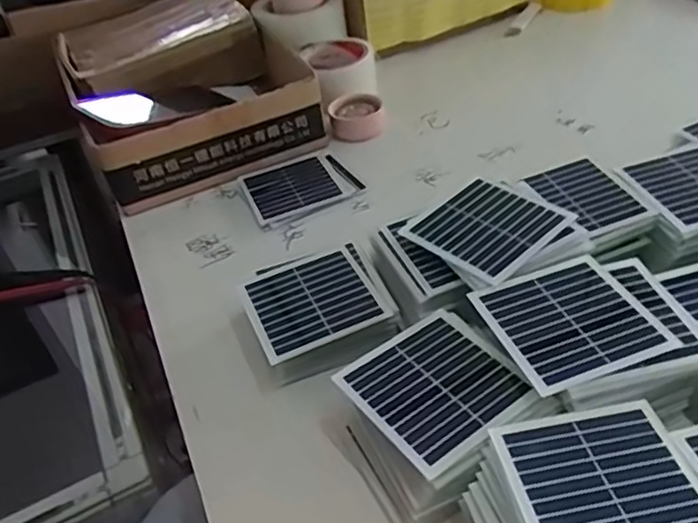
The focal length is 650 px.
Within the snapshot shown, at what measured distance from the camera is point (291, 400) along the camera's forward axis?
0.44 meters

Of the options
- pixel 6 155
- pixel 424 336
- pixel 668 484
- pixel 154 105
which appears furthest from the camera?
pixel 6 155

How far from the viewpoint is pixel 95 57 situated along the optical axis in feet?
2.59

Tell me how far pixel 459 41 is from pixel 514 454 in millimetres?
681

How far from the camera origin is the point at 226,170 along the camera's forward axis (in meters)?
0.65

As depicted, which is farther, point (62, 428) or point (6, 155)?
point (62, 428)

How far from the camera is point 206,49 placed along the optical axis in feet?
2.60

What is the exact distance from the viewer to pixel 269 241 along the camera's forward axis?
58.1 centimetres

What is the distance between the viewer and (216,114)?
23.85 inches

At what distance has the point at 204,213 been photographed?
0.62m

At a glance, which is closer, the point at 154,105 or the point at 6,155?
the point at 154,105

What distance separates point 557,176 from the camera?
52.5 cm

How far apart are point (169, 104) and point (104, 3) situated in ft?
1.06

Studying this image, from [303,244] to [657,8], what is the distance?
2.140 ft

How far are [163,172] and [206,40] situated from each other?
244 mm

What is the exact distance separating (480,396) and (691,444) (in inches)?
4.35

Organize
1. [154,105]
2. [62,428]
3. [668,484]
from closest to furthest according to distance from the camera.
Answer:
[668,484], [154,105], [62,428]

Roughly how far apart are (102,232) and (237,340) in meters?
0.72

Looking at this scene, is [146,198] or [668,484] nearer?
[668,484]

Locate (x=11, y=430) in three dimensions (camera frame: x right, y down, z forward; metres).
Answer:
(-0.543, 0.272, 1.047)

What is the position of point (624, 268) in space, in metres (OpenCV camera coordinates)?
(0.179, 0.004, 0.424)

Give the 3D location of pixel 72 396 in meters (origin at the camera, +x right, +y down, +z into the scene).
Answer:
(-0.433, 0.212, 1.022)

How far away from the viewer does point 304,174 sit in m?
0.66
